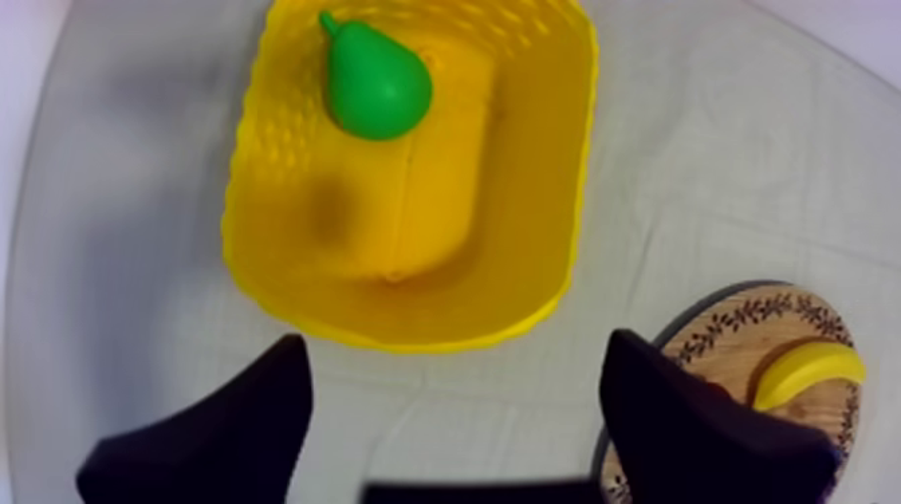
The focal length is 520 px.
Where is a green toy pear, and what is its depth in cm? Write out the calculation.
Pixel: (376, 89)
Endpoints: (327, 79), (426, 68)
Size in the image = √((426 − 327)² + (79 − 68)²) = 100 px
True size ≈ 6.5 cm
Distance = focal length × true size ÷ size in the image = 520 × 6.5 ÷ 100 = 33.8 cm
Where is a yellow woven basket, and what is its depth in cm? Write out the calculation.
Pixel: (555, 255)
Endpoints: (231, 176), (585, 176)
Size in the image = 585 − 231 = 354 px
True size ≈ 19.3 cm
Distance = focal length × true size ÷ size in the image = 520 × 19.3 ÷ 354 = 28.4 cm
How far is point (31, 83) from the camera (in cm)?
33.8
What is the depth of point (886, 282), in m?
0.43
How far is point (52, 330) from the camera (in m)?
0.35
